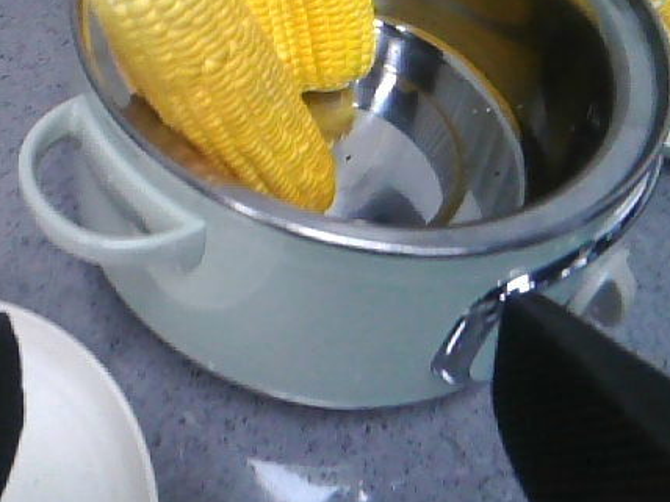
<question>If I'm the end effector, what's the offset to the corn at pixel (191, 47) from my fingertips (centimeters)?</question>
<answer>1.8 cm left, then 1.6 cm up, then 13.3 cm forward</answer>
